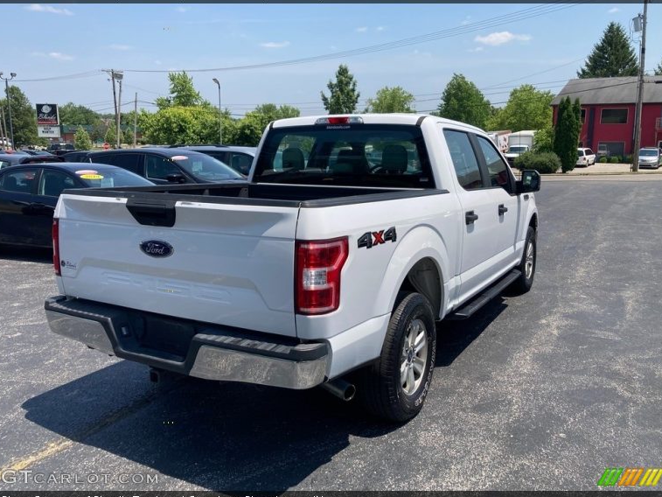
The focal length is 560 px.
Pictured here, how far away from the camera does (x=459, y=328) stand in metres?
5.68

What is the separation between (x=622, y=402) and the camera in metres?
3.99

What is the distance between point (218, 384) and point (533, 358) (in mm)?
2672

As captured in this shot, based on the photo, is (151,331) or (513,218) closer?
(151,331)

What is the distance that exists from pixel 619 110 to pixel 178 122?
4675 centimetres

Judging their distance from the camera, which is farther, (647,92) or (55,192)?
(647,92)

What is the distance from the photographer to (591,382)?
14.2 ft

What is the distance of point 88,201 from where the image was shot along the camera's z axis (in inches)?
137

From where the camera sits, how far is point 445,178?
4.31m

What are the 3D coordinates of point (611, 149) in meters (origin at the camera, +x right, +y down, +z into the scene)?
(29.51, -10.44, 58.52)

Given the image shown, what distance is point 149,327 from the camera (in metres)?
3.37

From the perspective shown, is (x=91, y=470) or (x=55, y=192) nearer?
(x=91, y=470)

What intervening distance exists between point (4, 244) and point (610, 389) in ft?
29.9

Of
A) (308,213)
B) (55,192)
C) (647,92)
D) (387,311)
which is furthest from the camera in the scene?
(647,92)

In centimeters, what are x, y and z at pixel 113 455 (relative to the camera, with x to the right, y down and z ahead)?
(-128, 122, 333)

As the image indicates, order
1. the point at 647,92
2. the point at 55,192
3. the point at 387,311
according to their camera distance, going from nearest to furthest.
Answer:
the point at 387,311 → the point at 55,192 → the point at 647,92

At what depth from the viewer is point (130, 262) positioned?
3.34m

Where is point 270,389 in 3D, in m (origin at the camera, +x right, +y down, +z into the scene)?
(-0.46, 1.07, 4.25)

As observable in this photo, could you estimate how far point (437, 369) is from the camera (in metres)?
4.62

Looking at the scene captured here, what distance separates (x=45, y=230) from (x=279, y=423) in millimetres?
6567

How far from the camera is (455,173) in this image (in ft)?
14.6

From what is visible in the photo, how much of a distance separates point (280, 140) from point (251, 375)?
2751 millimetres

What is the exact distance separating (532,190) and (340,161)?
95.5 inches
